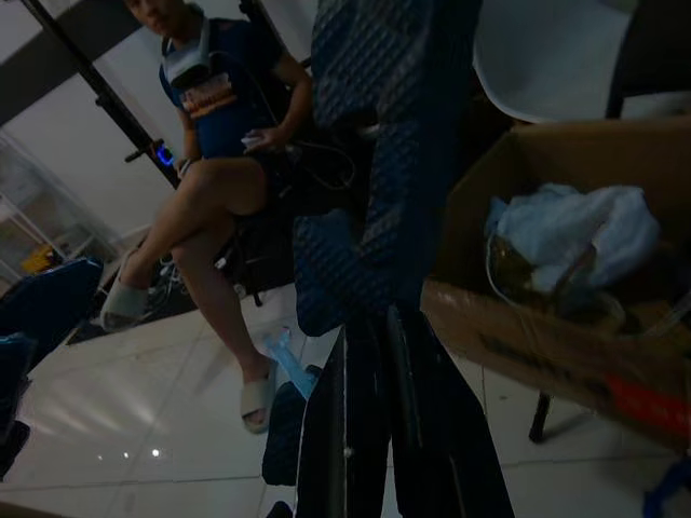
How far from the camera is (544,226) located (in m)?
0.576

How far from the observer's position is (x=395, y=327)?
0.085 meters

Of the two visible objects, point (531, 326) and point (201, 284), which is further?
point (201, 284)

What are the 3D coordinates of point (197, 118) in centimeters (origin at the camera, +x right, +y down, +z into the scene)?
(-46.6, -41.9, 138.9)

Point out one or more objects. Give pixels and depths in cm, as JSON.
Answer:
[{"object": "blue strip", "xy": [378, 162], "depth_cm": 11.2}]

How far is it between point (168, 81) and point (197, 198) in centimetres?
48.2

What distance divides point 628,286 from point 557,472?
1.336ft

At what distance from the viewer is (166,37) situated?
128.5 cm

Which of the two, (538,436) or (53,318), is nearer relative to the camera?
(53,318)

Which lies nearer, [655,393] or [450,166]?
[450,166]

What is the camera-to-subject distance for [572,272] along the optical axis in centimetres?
55.0

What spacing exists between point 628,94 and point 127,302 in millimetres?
1244

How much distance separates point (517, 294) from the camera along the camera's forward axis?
611 millimetres

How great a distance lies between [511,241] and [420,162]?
21.11 inches

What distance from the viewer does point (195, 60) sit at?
1263mm

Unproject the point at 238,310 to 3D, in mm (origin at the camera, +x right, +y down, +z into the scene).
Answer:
(-309, 168, 1272)

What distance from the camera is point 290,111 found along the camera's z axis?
1358 millimetres

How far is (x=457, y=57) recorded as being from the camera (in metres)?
0.107
